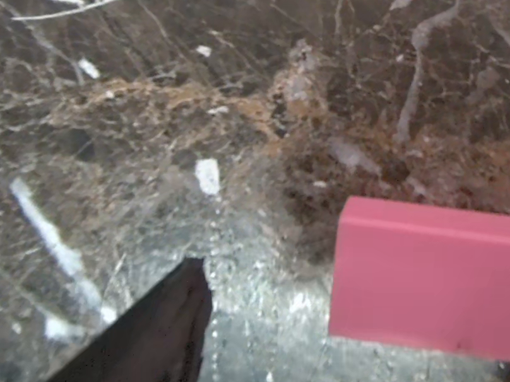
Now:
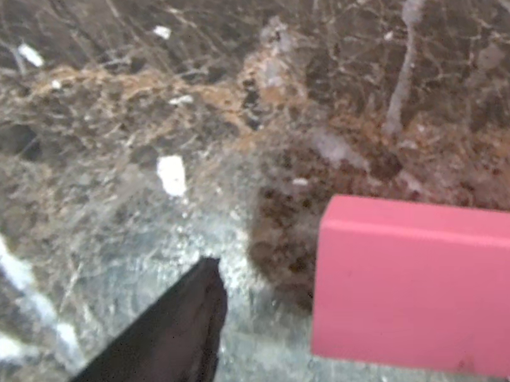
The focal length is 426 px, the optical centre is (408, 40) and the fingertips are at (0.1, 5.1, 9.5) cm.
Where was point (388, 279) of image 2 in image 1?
[397, 268]
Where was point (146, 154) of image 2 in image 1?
[185, 157]
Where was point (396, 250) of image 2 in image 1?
[404, 243]
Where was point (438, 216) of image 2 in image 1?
[440, 216]
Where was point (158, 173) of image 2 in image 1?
[195, 173]
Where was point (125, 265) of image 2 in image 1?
[163, 255]
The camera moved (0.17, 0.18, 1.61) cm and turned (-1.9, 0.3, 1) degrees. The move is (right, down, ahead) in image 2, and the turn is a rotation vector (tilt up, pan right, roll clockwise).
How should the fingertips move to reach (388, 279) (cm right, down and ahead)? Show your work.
Same point in image 1: (397, 268)
Lens distortion: small
With the camera's turn undone = (397, 268) rotated by (1.9, -0.3, -1) degrees = (399, 250)
Parallax in y = 250 - 279 = -29 px
Pixels from centre = 250 - 40 = 210 px
Depth = (focal length * move down - pixels from centre * move ahead) / parallax = (426 * 0.18 - 210 * 1.61) / (-29) = (76.68 - 338.1) / (-29) = -261.42 / (-29) = 9.0 cm
Right of the camera ≈ -0.4 cm
Down from the camera ≈ 4.7 cm
Offset = (right, down, depth) - fingertips = (-0.4, 4.7, 9.0) - (0.1, 5.1, 9.5) = (-0.5, -0.4, -0.5) cm
Between the fingers? yes
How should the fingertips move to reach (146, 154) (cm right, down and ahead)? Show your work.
Same point in image 1: (185, 157)
Lens distortion: small
With the camera's turn undone = (185, 157) rotated by (1.9, -0.3, -1) degrees = (186, 146)
Parallax in x = 186 - 146 = 40 px
Pixels from centre = 186 - 408 = -222 px
Depth = (focal length * move right - pixels from centre * move ahead) / parallax = (426 * 0.17 - (-222) * 1.61) / 40 = (72.42 - (-357.42)) / 40 = 429.84 / 40 = 10.7 cm
Right of the camera ≈ -6.6 cm
Down from the camera ≈ 2.7 cm
Offset = (right, down, depth) - fingertips = (-6.6, 2.7, 10.7) - (0.1, 5.1, 9.5) = (-6.7, -2.4, 1.2) cm
Between the fingers? no
